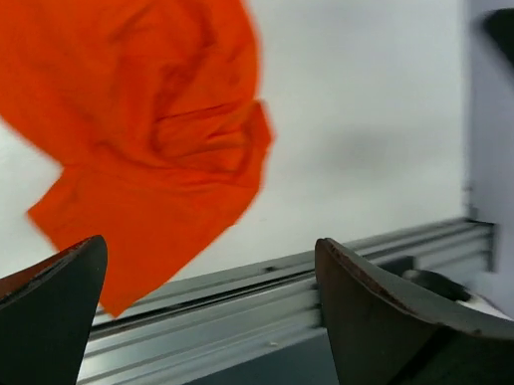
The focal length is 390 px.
The lateral shift required before the jaws line up with the orange t-shirt near [118, 60] is 0.110 meters left.
The depth at the orange t-shirt near [118, 60] is 0.404 meters.
